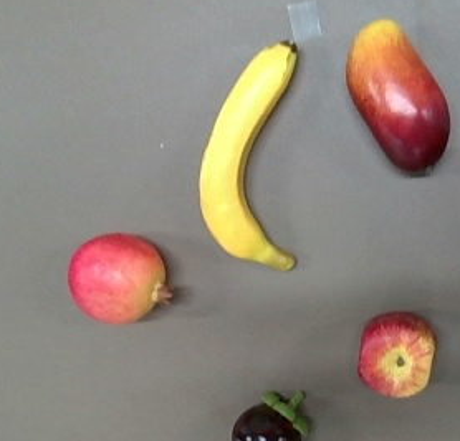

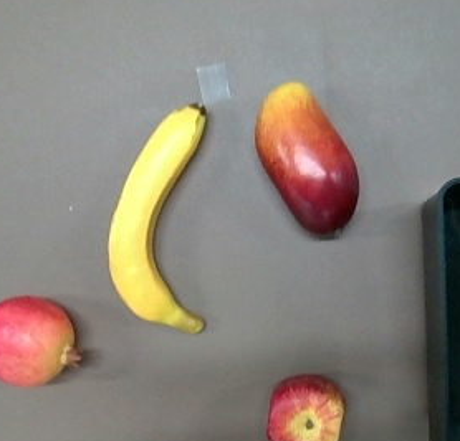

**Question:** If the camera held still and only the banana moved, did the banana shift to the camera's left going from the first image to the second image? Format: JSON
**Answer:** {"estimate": "yes"}

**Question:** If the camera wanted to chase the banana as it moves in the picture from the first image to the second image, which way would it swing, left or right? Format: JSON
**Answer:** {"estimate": "left"}

